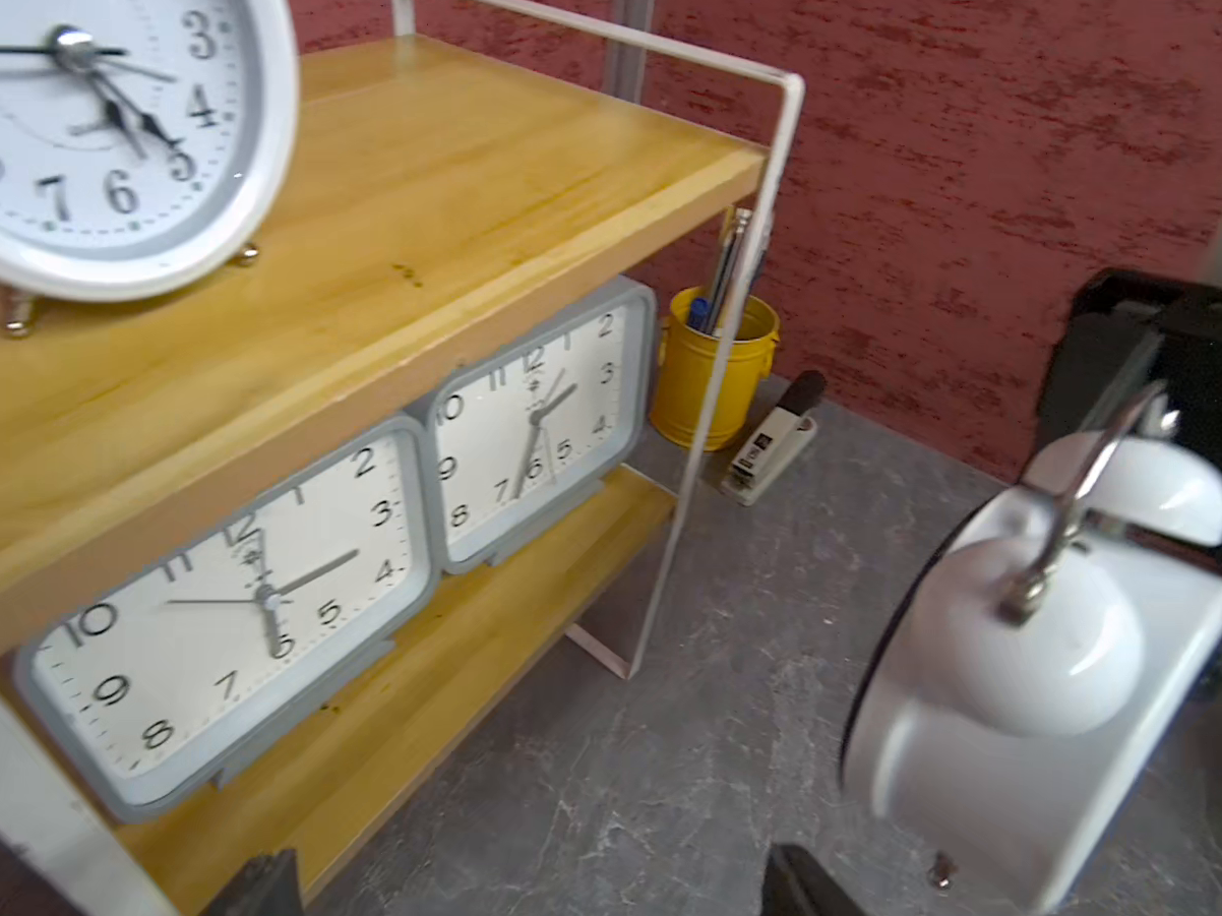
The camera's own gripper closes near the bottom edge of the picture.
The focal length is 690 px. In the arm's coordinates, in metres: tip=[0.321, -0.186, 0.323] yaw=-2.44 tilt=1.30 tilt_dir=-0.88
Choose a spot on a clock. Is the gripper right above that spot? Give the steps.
Clock: at (27, 56)
Going straight down, the gripper lands: below the image
Error right in the image: about -0.092 m
Error up in the image: about 0.103 m
Image right, in the arm's axes = (cos(yaw), sin(yaw)) = (cos(-2.44), sin(-2.44)) = (-0.764, -0.645)
Image up, in the arm's axes = (-sin(yaw), cos(yaw)) = (0.645, -0.764)
Move = error right * image right + error up * image up = -0.092 * (-0.764, -0.645) + 0.103 * (0.645, -0.764) = (0.137, -0.019) m
Goal = tip + move = (0.321, -0.186) + (0.137, -0.019) = (0.458, -0.205) m
Distance to move = sqrt(0.137^2 + (-0.019)^2) = 0.138 m
Lined up (within 0.02 m)? 0.138 >= 0.02, so no
